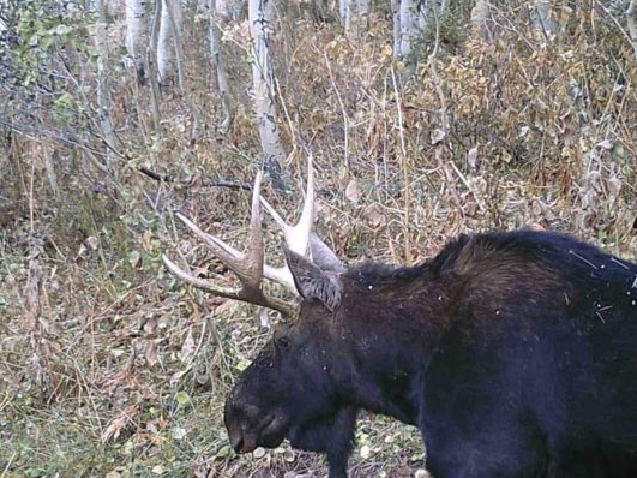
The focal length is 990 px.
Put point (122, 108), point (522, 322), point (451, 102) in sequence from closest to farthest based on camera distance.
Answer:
1. point (522, 322)
2. point (451, 102)
3. point (122, 108)

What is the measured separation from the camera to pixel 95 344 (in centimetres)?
710

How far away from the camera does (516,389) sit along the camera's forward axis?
380 cm

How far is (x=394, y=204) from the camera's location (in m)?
6.98

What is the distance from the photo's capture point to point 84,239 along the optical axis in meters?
8.52

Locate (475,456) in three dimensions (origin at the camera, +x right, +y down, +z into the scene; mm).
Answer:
(608, 842, 3823)

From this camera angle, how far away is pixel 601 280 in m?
3.90

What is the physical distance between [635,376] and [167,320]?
398cm

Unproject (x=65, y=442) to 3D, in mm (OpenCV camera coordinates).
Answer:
(-1653, 1329, 6531)

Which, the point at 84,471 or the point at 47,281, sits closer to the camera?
the point at 84,471

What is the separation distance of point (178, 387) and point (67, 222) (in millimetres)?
2519

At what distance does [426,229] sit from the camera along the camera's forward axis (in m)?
6.57

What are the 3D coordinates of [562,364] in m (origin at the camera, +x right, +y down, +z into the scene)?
(0.93, 0.48, 3.76)

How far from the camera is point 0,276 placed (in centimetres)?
880

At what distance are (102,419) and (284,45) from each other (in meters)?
4.72

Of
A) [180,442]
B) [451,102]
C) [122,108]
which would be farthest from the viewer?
[122,108]

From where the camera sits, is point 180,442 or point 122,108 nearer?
point 180,442

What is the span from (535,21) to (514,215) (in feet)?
8.84

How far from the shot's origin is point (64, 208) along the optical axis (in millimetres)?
8527

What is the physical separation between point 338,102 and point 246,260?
11.5ft

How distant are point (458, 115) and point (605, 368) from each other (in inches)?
159

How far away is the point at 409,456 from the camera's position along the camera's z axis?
18.4 feet

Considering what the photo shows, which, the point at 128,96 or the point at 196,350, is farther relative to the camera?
the point at 128,96
